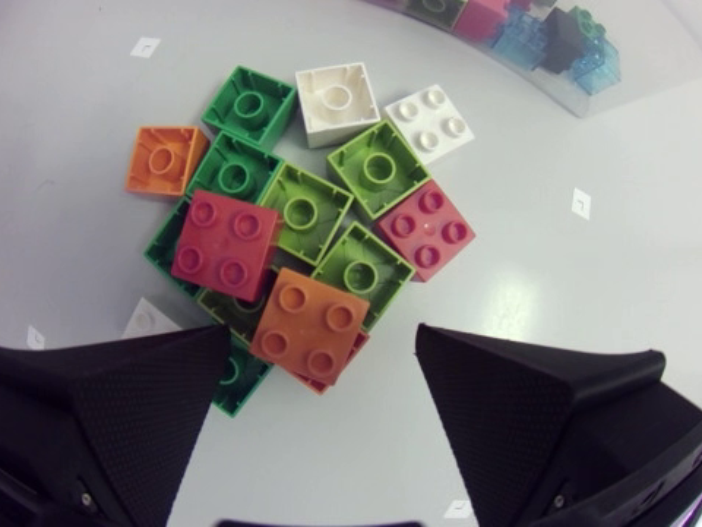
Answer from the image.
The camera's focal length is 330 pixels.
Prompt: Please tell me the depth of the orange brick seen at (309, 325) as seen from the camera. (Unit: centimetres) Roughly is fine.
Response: 11 cm

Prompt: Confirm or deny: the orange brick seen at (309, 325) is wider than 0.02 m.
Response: yes

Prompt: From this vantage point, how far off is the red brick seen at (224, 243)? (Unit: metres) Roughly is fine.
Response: 0.11 m

